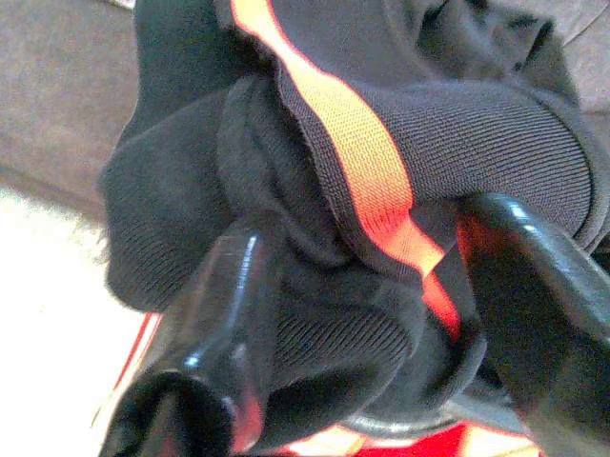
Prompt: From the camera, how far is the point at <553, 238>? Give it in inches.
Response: 2.7 inches

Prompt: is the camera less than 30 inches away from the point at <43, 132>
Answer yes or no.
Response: yes

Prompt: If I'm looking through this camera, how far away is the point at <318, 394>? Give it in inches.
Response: 3.7 inches

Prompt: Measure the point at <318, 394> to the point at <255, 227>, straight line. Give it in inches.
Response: 1.8 inches

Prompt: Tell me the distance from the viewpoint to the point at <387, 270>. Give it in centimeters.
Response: 10.0 centimeters

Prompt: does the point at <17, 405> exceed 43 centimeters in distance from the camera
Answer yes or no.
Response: yes

